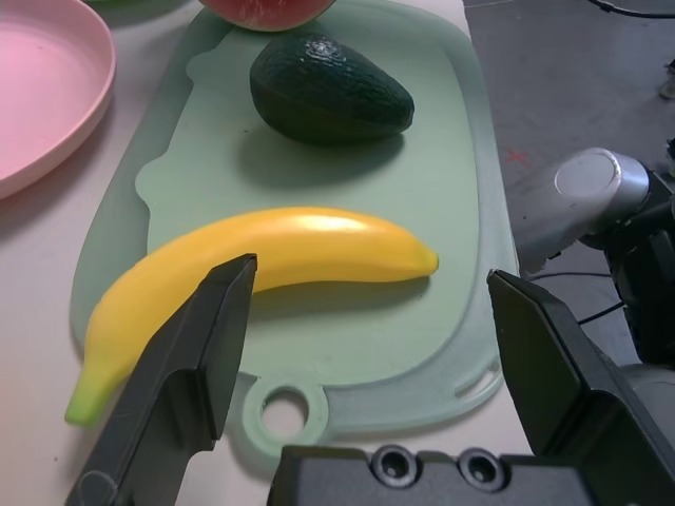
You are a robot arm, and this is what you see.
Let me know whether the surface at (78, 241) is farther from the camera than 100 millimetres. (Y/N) Y
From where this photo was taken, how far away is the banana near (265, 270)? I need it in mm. Around 172 millimetres
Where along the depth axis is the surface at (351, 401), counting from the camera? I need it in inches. Around 6.9 inches
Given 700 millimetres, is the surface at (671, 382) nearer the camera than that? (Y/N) Y
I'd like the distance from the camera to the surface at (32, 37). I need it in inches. Around 11.0 inches
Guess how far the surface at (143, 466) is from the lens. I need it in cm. Around 6.7 centimetres
